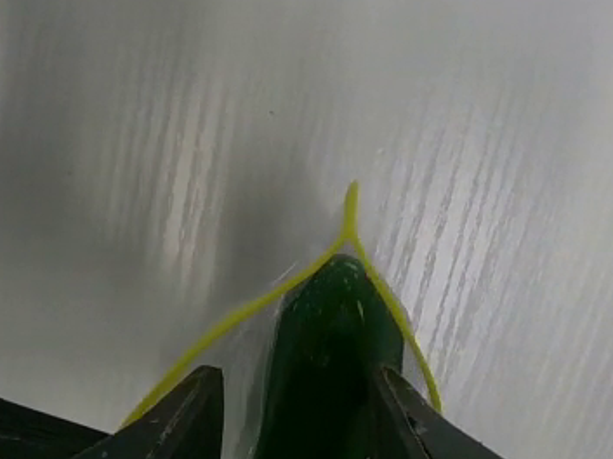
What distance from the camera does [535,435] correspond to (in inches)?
7.69

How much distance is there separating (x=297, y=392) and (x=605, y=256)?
0.097m

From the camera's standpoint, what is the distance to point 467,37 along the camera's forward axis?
0.585 ft

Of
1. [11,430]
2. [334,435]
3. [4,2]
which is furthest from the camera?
[4,2]

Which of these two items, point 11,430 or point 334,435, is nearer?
point 11,430

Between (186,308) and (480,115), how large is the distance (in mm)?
94

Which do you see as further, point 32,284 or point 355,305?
point 32,284

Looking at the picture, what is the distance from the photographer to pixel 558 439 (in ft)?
0.642

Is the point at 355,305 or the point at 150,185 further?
the point at 150,185

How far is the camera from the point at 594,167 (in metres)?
0.184

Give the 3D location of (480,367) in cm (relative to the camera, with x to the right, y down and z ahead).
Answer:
(5.0, 4.0, 19.2)

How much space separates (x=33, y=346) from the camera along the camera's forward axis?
18.7 centimetres

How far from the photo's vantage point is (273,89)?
0.179 meters

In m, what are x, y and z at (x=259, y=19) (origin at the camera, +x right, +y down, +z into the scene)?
(-0.012, -0.052, 0.176)

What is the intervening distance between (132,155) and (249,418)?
0.259 ft

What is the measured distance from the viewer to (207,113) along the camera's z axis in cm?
17.9

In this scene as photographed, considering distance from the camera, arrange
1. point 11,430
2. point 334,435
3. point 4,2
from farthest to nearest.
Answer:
point 4,2 → point 334,435 → point 11,430

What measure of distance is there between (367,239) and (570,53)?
0.071 metres

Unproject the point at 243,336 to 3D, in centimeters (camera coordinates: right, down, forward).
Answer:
(-1.7, 3.0, 18.8)

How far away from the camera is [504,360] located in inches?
7.54

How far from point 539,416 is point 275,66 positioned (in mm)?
123

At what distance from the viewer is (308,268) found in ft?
0.602

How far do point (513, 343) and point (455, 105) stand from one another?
6.8cm
